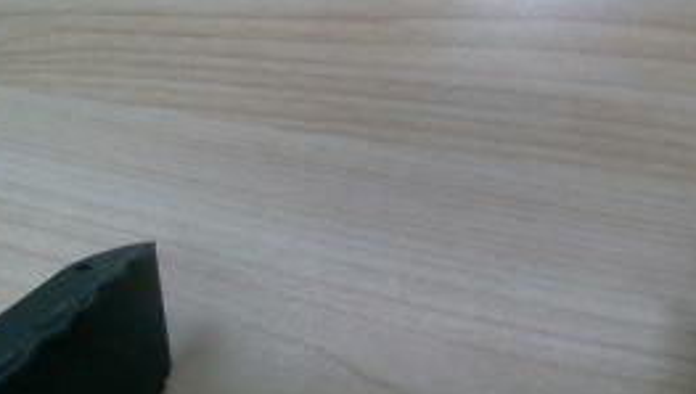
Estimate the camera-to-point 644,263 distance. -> About 10.1 centimetres
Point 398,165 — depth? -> About 11.5 centimetres
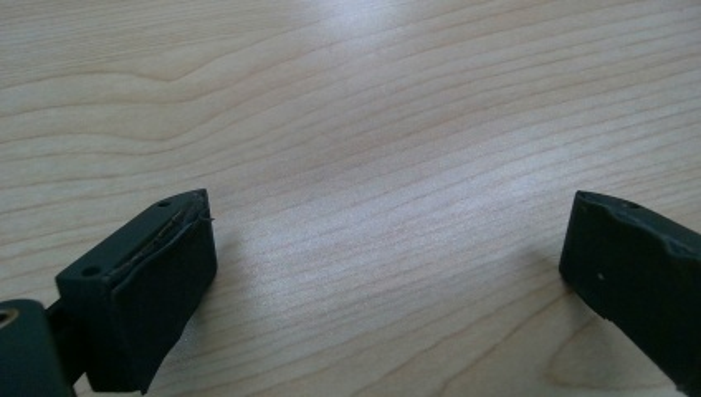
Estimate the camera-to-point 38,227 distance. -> About 10.1 centimetres
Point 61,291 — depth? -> About 5.3 centimetres
